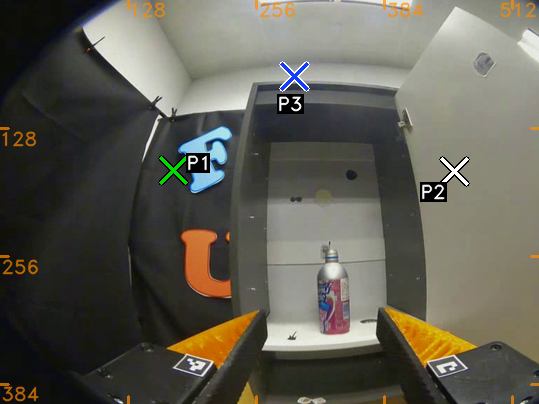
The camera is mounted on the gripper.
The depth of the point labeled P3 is 1.61 meters.
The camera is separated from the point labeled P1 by 1.02 meters.
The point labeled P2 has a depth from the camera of 0.25 meters.
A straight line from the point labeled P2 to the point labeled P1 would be 1.07 meters long.
